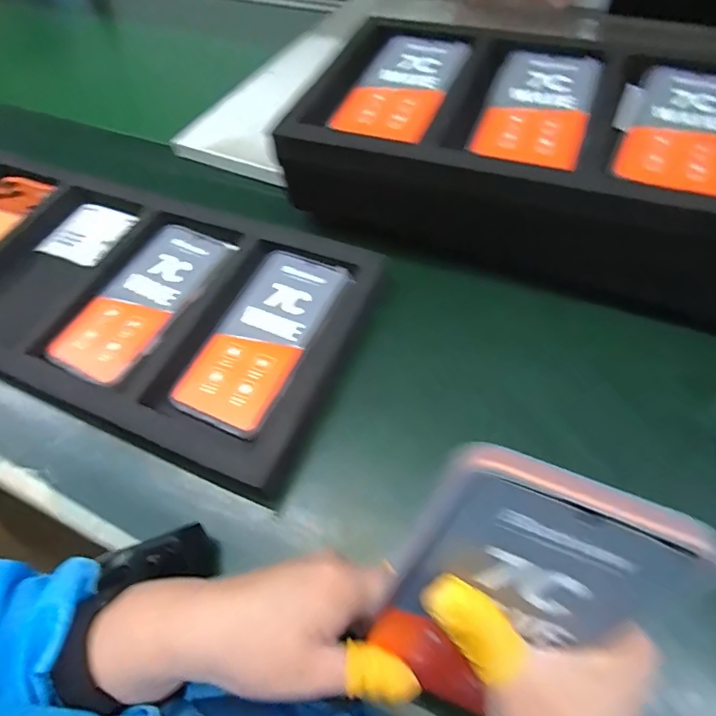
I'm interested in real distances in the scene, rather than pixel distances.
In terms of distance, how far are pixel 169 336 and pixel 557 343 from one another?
0.324 metres

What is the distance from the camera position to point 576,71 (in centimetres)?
41.0

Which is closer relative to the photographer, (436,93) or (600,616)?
(600,616)

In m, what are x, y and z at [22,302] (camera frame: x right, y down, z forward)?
(-0.307, -0.051, 0.436)

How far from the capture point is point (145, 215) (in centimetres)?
46.8

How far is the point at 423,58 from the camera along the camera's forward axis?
1.447 feet

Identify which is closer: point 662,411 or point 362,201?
point 662,411

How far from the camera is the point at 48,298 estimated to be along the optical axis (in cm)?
43.0

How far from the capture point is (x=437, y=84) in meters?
0.421

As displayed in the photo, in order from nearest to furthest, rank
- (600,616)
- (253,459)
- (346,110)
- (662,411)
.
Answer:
(600,616) < (253,459) < (662,411) < (346,110)

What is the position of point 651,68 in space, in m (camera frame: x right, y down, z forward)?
(0.250, -0.247, 0.406)

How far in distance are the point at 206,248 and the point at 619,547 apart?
1.346 feet

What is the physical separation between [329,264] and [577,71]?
0.270m

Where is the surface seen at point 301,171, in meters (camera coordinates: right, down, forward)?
(-0.048, -0.159, 0.406)

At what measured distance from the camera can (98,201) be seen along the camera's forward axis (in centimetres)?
50.8

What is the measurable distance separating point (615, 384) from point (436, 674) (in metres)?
0.261

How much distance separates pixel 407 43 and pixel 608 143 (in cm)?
21.8

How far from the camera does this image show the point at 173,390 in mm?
365

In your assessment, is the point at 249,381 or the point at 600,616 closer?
the point at 600,616

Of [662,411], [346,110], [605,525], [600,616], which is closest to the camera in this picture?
[605,525]

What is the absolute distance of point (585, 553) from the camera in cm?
14.8

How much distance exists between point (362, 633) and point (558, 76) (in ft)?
1.469

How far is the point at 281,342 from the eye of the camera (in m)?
0.382
